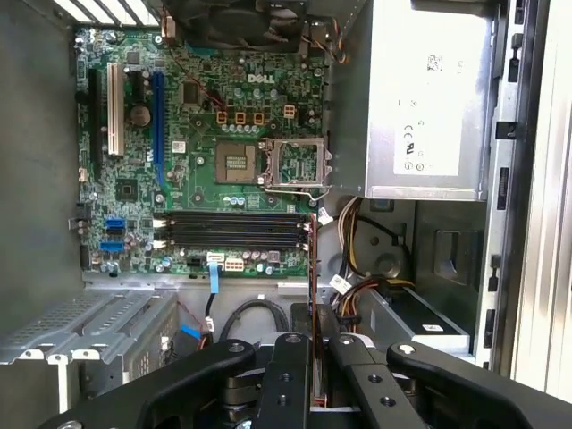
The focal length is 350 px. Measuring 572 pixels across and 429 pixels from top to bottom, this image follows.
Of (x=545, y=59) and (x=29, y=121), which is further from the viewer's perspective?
(x=29, y=121)

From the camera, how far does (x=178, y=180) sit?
36.0 centimetres

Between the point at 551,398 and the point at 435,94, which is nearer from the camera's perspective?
the point at 551,398

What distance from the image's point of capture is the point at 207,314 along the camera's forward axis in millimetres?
375

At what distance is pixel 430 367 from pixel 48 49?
1.238ft

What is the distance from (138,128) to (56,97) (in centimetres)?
7.2

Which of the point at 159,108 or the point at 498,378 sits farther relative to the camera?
the point at 159,108

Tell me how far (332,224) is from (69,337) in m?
0.256

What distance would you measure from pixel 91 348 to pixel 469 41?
0.321 metres

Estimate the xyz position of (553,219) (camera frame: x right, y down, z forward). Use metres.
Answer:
(0.167, 0.000, 0.219)

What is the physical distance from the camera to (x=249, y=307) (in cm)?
39.5

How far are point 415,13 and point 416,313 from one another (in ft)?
0.703

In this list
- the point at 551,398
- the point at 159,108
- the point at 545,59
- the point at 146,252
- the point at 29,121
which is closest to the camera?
the point at 551,398

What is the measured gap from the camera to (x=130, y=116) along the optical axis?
350 mm

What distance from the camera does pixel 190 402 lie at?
94 millimetres

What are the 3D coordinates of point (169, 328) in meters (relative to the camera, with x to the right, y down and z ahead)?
(-0.116, 0.108, 0.347)

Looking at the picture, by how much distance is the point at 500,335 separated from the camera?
23.1cm

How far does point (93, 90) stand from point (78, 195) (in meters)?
0.105

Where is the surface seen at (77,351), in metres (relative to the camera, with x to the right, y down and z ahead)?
(-0.138, 0.088, 0.230)

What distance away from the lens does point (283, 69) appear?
1.158 feet

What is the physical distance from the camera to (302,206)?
0.369 metres

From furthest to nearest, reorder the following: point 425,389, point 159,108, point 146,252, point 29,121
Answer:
point 146,252
point 159,108
point 29,121
point 425,389

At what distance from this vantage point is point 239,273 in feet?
1.232
